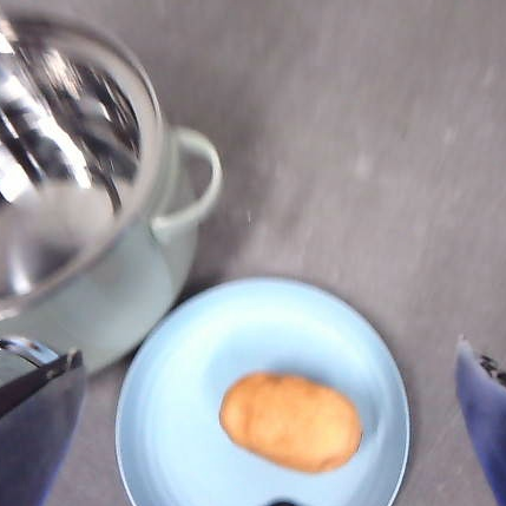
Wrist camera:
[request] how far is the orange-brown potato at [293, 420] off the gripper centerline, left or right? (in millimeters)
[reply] 12 to the right
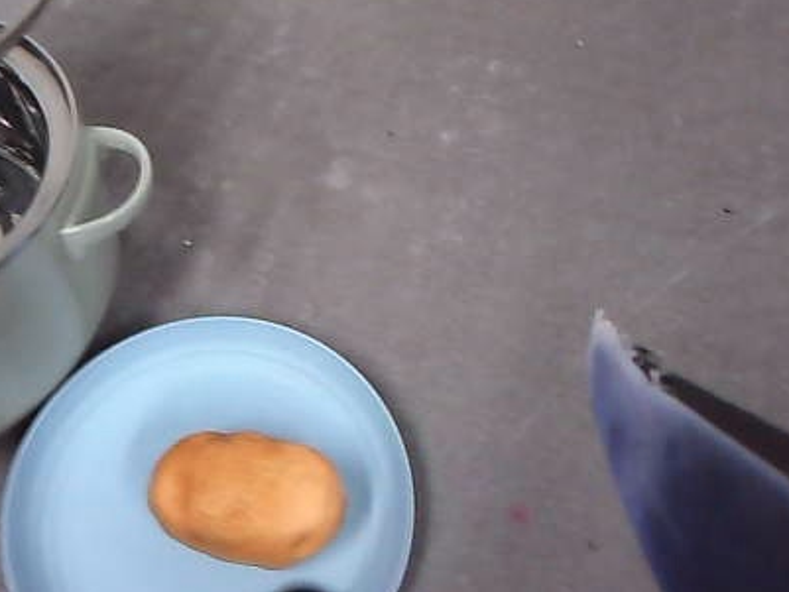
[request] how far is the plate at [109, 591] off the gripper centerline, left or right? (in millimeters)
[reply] 86 to the left
